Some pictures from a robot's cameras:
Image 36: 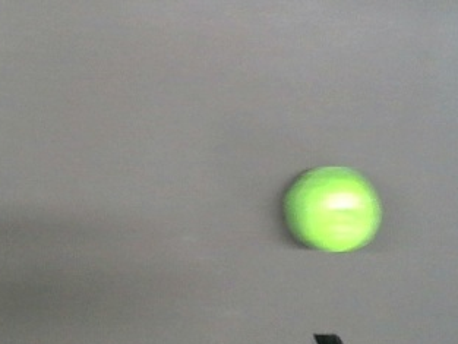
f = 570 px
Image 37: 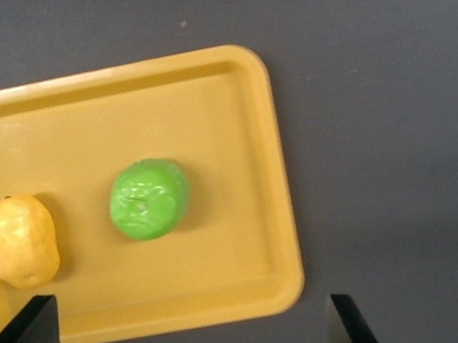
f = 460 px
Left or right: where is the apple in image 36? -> Right.
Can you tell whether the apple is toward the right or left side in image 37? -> Left.
